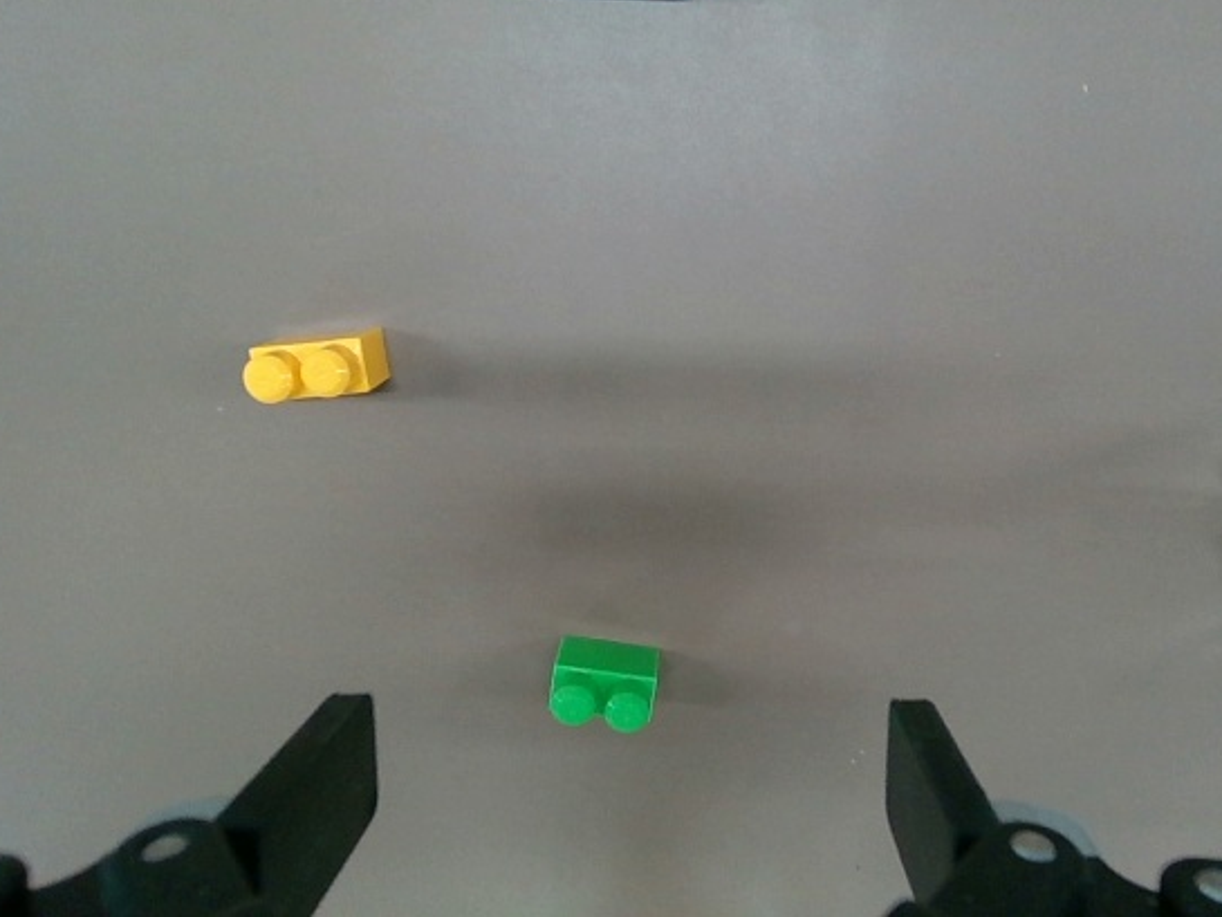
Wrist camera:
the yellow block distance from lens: 46.5cm
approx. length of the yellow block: 7.5cm
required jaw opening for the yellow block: 3.1cm
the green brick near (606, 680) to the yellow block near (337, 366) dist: 23.9cm
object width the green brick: 6.3cm
